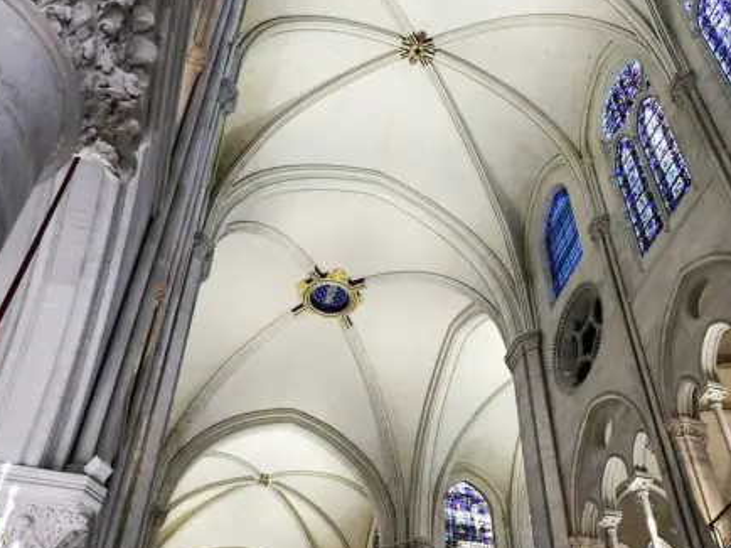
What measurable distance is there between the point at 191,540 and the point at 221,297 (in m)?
9.30

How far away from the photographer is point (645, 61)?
13769 millimetres

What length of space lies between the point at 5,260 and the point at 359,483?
16.5m

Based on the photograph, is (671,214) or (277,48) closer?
(671,214)

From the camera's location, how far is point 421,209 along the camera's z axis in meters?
18.3

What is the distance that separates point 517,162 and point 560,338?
365cm

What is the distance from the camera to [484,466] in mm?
21659

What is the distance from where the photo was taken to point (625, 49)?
14858 mm

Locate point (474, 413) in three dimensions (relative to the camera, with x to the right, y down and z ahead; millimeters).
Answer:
(2494, 3176, 21287)

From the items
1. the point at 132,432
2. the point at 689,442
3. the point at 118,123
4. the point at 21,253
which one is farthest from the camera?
the point at 689,442

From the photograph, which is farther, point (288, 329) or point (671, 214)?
point (288, 329)

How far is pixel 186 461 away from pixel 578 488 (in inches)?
391

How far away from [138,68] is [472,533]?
19.3 meters

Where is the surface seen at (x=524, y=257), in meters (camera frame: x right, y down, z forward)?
(2.96, -0.30, 17.34)

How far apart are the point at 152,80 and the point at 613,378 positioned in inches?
434

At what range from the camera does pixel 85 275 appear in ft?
21.0

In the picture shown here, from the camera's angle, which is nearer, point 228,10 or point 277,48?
point 228,10

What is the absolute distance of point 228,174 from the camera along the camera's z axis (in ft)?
54.9

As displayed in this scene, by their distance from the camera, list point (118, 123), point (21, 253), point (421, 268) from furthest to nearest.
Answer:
point (421, 268) → point (21, 253) → point (118, 123)

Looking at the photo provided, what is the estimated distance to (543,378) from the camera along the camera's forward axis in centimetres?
1562

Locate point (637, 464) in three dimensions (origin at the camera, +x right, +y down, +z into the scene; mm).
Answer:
(3845, 2688, 13013)

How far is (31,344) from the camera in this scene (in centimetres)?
607

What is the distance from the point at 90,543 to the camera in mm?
6004
